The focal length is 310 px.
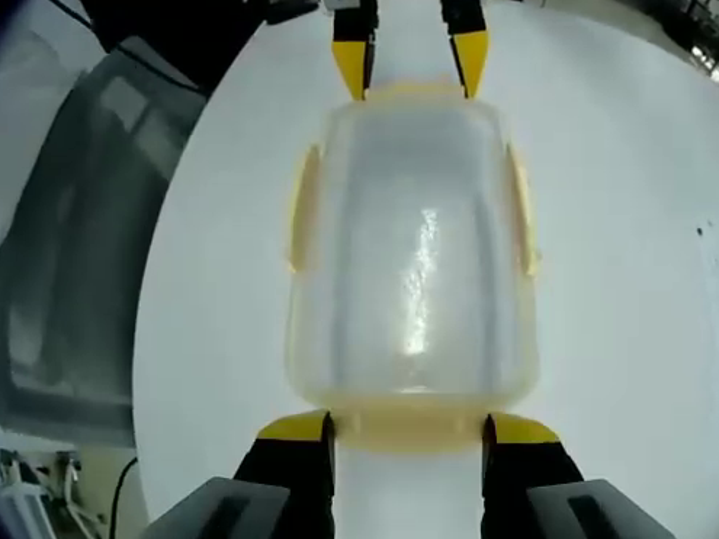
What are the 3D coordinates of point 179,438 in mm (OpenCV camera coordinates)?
(-161, 139, 203)

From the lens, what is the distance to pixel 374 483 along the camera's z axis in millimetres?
170

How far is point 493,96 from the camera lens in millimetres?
260

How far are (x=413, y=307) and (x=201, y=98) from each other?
1.336 ft

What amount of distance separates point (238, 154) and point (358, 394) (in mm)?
254

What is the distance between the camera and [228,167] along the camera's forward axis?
283mm

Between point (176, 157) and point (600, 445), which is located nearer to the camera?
point (600, 445)

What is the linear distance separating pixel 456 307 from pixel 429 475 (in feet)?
0.377

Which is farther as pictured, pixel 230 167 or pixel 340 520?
pixel 230 167

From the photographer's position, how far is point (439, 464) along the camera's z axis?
167 mm

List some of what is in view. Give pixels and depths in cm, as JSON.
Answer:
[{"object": "table", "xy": [654, 304], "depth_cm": 16.6}]

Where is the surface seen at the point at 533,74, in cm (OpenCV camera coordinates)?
(19.5, -23.6, 26.8)

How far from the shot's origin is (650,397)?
14.4 centimetres

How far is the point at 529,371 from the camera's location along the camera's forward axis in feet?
0.565

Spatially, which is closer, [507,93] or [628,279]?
[628,279]

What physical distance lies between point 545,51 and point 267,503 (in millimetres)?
500

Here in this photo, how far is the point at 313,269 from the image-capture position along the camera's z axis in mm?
207

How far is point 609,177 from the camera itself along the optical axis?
21.0cm
